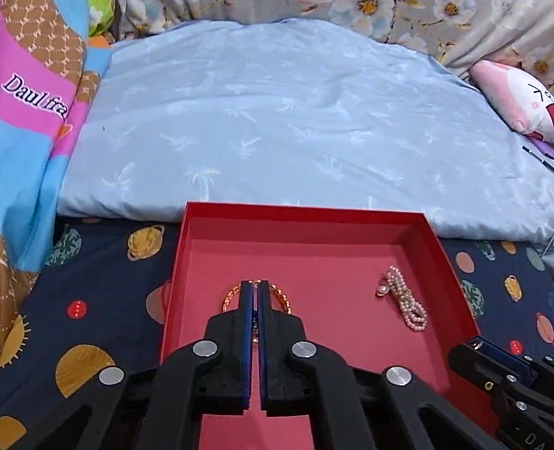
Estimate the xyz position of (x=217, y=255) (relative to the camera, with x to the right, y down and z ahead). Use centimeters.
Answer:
(-5.6, 2.8, 27.8)

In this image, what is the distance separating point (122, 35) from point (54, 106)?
65.3 centimetres

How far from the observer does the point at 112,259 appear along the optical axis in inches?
10.15

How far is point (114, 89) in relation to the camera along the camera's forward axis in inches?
16.72

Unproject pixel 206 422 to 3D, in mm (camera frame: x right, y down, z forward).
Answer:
(-46, 139, 176)

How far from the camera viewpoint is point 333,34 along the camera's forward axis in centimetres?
80.2

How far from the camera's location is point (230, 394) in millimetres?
66

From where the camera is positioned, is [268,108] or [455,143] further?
[455,143]

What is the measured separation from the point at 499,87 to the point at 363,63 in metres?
0.507

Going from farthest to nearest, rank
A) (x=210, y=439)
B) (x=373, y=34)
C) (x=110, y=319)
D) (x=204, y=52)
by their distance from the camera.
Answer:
(x=373, y=34) > (x=204, y=52) > (x=110, y=319) > (x=210, y=439)

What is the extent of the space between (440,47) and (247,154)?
0.977m

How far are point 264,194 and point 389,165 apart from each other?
185 millimetres

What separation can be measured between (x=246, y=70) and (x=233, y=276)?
0.461m

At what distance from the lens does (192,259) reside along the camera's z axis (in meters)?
0.271

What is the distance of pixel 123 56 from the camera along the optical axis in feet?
1.778

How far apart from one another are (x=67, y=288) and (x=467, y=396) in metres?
0.367

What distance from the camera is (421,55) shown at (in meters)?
0.869

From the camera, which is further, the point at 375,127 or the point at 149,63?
the point at 149,63

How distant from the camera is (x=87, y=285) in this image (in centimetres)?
23.4

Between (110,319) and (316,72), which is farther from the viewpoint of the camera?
(316,72)

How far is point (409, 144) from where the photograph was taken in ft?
1.431

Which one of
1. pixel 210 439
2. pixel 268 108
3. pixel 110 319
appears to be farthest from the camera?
pixel 268 108

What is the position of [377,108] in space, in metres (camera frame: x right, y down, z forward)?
(0.193, -0.217, 0.521)
